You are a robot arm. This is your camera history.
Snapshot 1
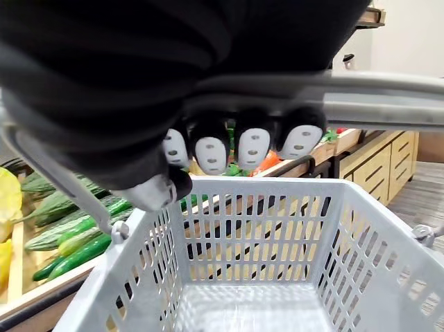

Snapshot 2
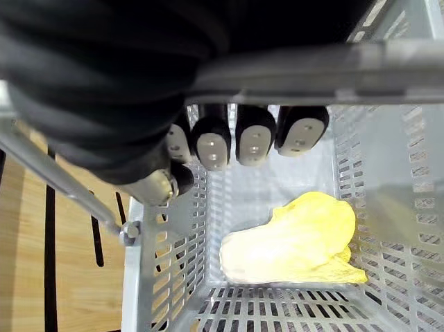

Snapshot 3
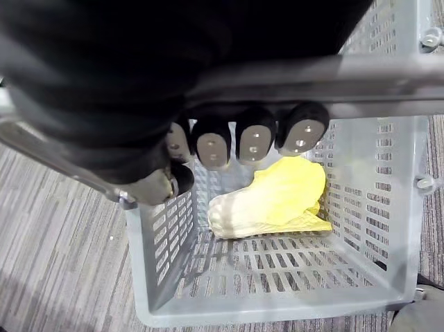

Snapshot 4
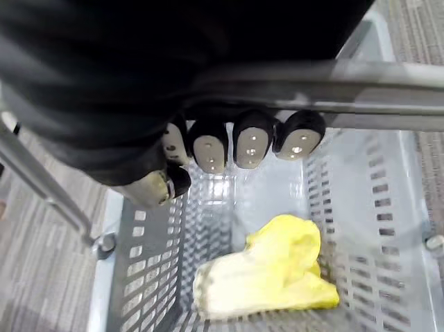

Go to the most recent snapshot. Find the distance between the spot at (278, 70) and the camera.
2.7in.

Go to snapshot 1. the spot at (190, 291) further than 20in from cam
No.

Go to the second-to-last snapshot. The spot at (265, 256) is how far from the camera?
10.8in.

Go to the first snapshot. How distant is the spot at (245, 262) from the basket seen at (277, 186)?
5.3in.

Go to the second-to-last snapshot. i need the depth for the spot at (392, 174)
7.9in.

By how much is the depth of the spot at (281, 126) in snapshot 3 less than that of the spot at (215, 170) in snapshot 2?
0.9in.

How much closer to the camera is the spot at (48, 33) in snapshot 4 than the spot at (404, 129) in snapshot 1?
2.0in.

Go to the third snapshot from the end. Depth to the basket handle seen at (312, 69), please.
2.0in.

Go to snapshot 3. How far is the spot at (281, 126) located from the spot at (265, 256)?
9.0in.

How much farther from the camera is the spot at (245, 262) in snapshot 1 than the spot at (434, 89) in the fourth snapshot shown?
10.3in.

